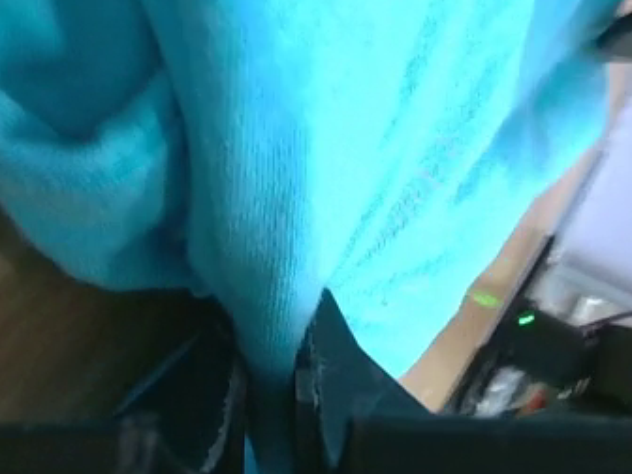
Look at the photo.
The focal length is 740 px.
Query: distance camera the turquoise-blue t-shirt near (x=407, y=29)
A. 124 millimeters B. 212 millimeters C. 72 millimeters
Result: A
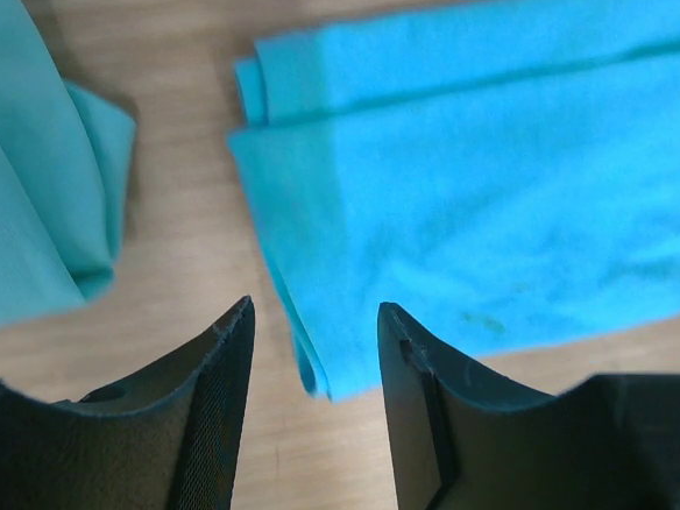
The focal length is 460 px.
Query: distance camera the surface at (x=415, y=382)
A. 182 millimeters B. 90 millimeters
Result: B
